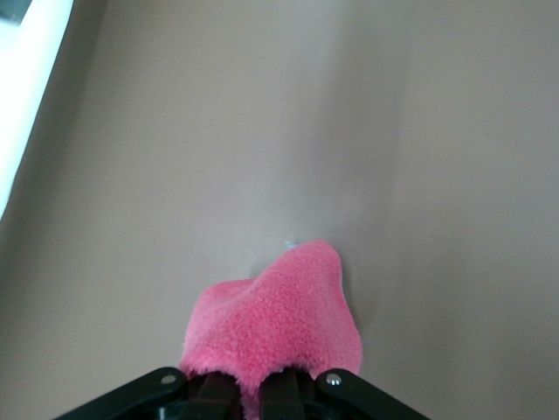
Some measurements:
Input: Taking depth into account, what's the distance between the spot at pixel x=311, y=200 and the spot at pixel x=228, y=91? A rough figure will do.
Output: 0.16 m.
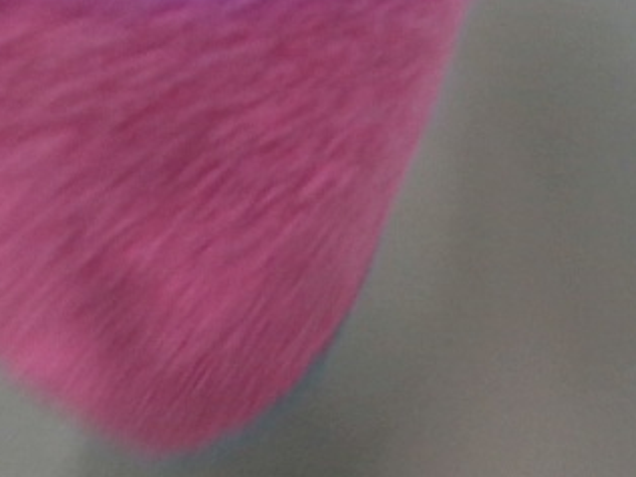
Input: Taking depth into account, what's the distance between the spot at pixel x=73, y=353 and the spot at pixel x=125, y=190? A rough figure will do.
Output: 0.04 m.
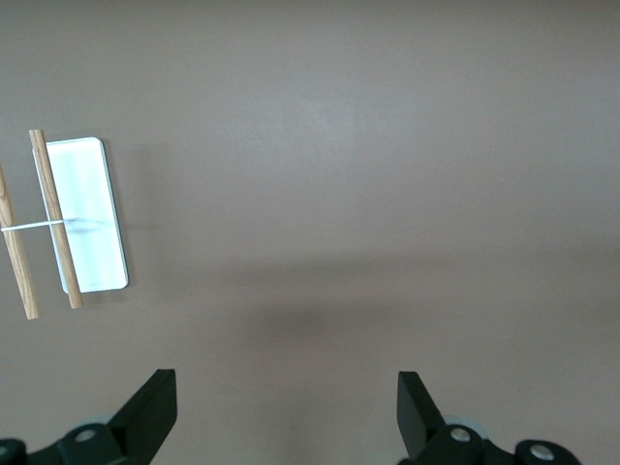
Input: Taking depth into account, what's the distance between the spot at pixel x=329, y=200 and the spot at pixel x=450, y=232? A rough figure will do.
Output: 0.19 m.
